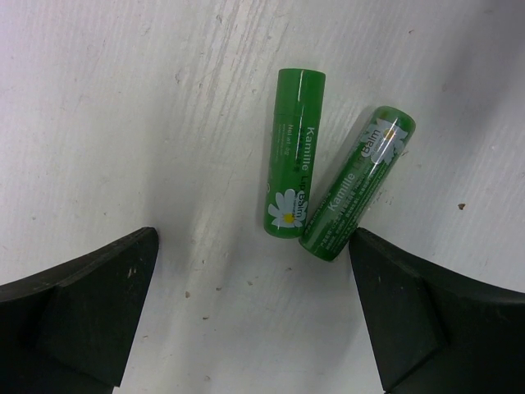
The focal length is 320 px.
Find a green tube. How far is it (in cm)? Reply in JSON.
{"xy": [385, 135], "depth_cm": 12.5}
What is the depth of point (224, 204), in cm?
14.7
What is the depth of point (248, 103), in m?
0.14
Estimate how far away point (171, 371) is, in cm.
16.8
